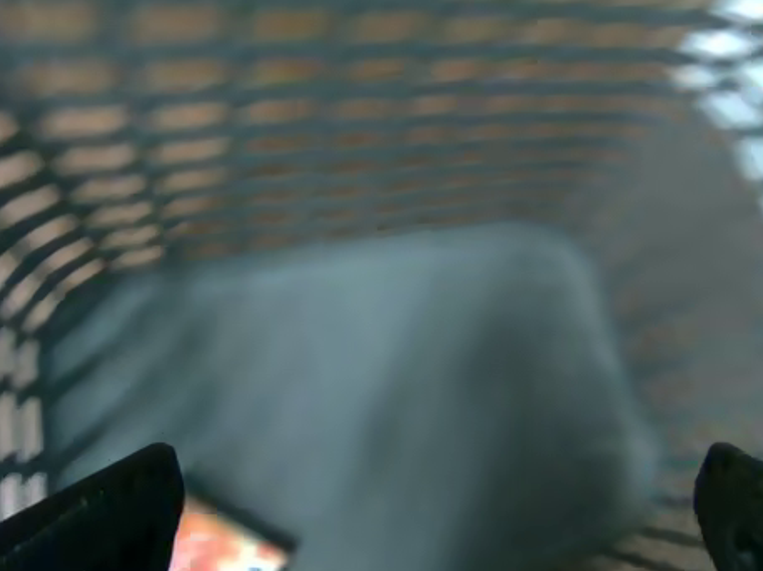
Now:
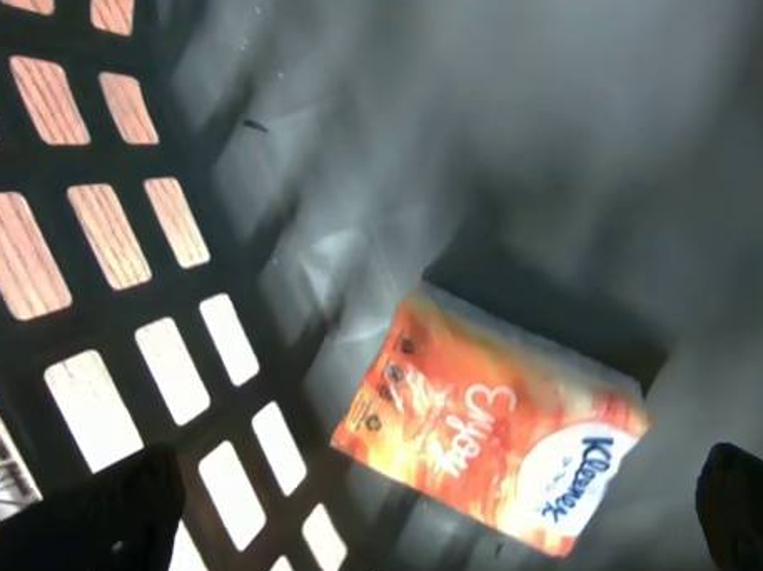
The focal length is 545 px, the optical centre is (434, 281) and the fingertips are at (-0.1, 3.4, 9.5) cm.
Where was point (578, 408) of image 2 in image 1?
[246, 554]
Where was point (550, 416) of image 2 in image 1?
[230, 556]
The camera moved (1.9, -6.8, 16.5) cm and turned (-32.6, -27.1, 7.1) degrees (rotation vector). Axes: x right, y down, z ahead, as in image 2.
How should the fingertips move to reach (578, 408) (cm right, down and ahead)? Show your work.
Match in image 1: (246, 554)
Lens distortion: small
Corrected for the turn = (246, 554) rotated by (32.6, 27.1, -7.1) degrees = (535, 219)
Parallax in y = 219 - 408 = -189 px
Pixels from centre = 219 - 281 = -62 px
Depth = (focal length · move down - pixels from centre · move ahead) / parallax = (545 · (-6.8) - (-62) · 16.5) / (-189) = (-3706 - (-1023)) / (-189) = -2683 / (-189) = 14.2 cm
Right of the camera = (x - centre x) · depth / focal length = (578 - 434) · 14.2 / 545 = 3.8 cm
Down from the camera = (y - centre y) · depth / focal length = (408 - 281) · 14.2 / 545 = 3.3 cm
From the fingertips = (right, down, depth) - fingertips = (3.8, 3.3, 14.2) - (-0.1, 3.4, 9.5) = (3.9, -0.1, 4.7) cm
Between the fingers? no
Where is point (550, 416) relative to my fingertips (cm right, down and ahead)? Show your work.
Match in image 1: (230, 556)
Lens distortion: small
Corrected for the turn = (230, 556) rotated by (32.6, 27.1, -7.1) degrees = (522, 221)
Parallax in y = 221 - 416 = -195 px
Pixels from centre = 221 - 281 = -60 px
Depth = (focal length · move down - pixels from centre · move ahead) / parallax = (545 · (-6.8) - (-60) · 16.5) / (-195) = (-3706 - (-990)) / (-195) = -2716 / (-195) = 13.9 cm
Right of the camera = (x - centre x) · depth / focal length = (550 - 434) · 13.9 / 545 = 3.0 cm
Down from the camera = (y - centre y) · depth / focal length = (416 - 281) · 13.9 / 545 = 3.4 cm
From the fingertips = (right, down, depth) - fingertips = (3.0, 3.4, 13.9) - (-0.1, 3.4, 9.5) = (3.1, 0.0, 4.4) cm
Between the fingers? no
